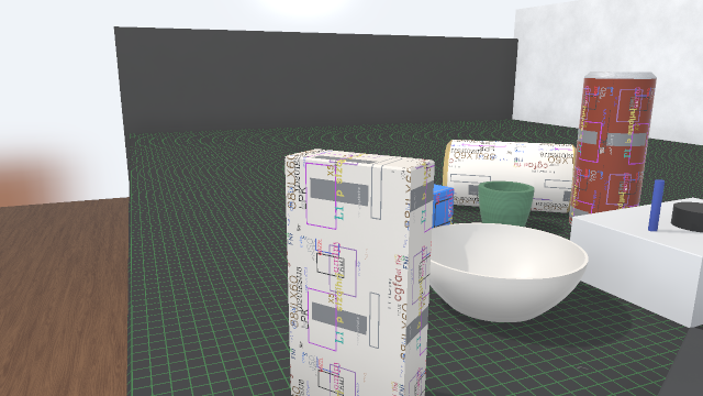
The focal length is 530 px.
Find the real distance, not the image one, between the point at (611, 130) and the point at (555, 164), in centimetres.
Roughly 7.3 cm
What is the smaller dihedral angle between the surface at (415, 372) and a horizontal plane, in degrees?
Roughly 90°
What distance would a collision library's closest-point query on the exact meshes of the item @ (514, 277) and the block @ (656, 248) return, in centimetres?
Roughly 2.4 cm
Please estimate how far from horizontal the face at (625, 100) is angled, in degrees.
Roughly 90°
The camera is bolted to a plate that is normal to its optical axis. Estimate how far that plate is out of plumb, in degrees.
Roughly 14°
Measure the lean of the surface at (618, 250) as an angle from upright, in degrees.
Roughly 0°
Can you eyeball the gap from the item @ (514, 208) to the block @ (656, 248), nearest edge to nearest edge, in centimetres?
Roughly 8.2 cm
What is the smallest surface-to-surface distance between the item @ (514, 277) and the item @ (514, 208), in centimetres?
Roughly 8.9 cm
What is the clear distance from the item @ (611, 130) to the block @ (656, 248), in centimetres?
Roughly 3.6 cm
